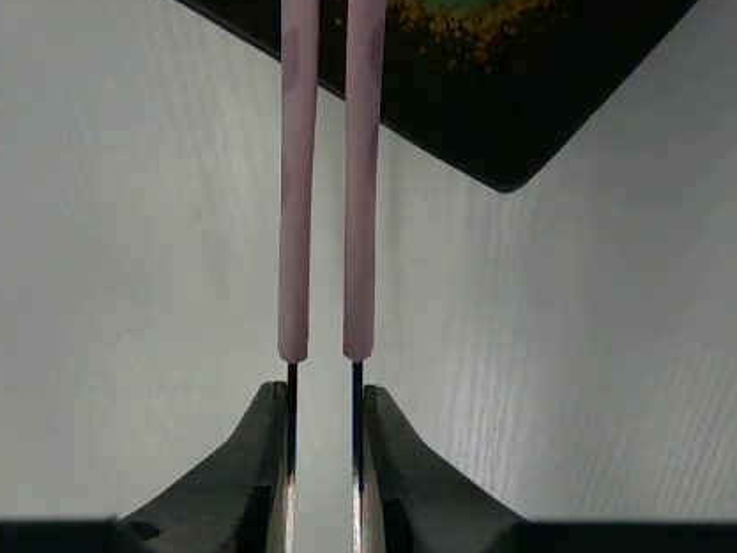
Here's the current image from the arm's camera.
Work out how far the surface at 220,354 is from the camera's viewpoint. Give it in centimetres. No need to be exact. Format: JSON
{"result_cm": 25}
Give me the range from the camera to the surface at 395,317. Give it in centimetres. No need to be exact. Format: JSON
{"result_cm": 22}
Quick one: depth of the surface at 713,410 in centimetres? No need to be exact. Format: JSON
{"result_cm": 22}
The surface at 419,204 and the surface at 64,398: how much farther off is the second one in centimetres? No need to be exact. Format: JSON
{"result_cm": 8}
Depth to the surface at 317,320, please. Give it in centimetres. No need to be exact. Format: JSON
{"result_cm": 23}
